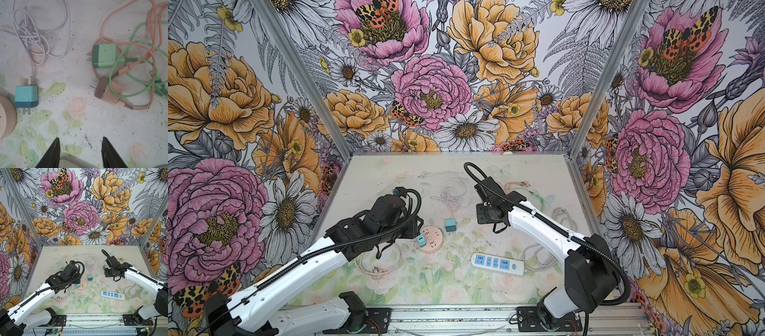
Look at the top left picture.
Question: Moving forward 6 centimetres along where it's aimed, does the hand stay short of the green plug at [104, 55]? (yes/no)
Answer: Yes.

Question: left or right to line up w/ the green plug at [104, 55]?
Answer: Right.

